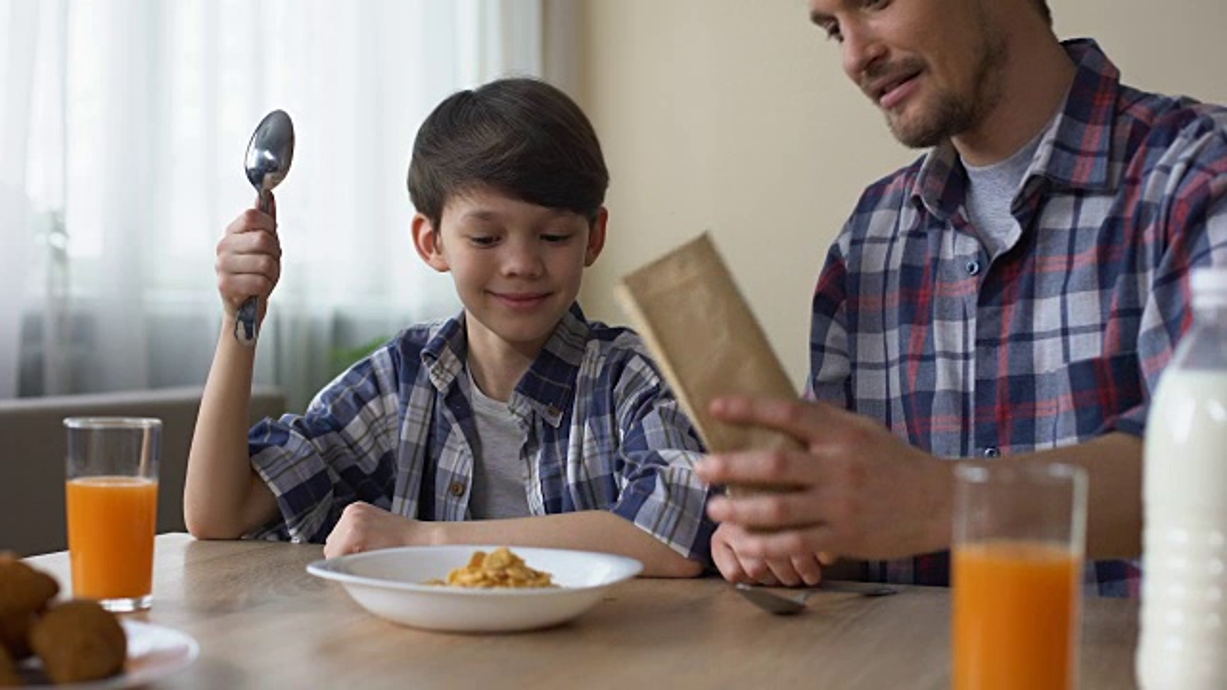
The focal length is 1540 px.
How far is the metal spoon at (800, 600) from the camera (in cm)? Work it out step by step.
Opposite edges: (739, 594), (898, 592)
Actual span across the line of sight ~ 13.7 cm
Span in pixels = sqrt((898 - 739)**2 + (594 - 592)**2) = 159 px
Distance from the camera = focal length * actual span / span in pixels = 1540 * 13.7 / 159 = 132.7 cm
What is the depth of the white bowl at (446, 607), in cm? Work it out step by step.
Opposite edges: (306, 572), (641, 572)
Actual span across the line of sight ~ 24.6 cm
Span in pixels = 641 - 306 = 335 px
Distance from the camera = focal length * actual span / span in pixels = 1540 * 24.6 / 335 = 113.1 cm
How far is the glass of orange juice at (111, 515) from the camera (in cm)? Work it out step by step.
Opposite edges: (111, 417), (111, 611)
Actual span across the line of sight ~ 15.5 cm
Span in pixels = 611 - 417 = 194 px
Distance from the camera = focal length * actual span / span in pixels = 1540 * 15.5 / 194 = 123.0 cm
